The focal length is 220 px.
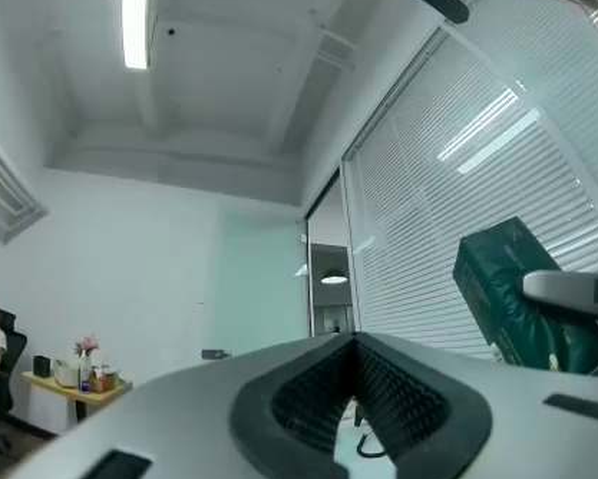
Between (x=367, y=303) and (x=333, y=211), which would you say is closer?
(x=367, y=303)

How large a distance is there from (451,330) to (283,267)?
161.8 centimetres

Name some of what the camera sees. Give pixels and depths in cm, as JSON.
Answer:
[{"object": "packet", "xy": [527, 297], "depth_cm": 11.0}]

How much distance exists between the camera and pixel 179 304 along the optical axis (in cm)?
174.8

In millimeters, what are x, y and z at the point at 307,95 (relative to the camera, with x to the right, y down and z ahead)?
(31, -1555, 2093)

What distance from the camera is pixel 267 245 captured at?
82.91 inches

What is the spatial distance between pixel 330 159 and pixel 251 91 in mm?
1260

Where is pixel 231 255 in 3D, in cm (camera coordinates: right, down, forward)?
(-61.1, 14.9, 199.3)

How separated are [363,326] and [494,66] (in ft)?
4.153

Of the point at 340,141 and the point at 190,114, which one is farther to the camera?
the point at 190,114

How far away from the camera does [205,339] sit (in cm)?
169.0

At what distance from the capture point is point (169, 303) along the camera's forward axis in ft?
5.687

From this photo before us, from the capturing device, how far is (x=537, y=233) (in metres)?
0.333

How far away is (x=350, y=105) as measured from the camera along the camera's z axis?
1.480 m

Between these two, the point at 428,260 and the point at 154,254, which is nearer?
the point at 428,260

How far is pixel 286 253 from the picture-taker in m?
2.120

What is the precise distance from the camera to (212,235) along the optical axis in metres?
2.025

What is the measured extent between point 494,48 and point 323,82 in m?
1.858
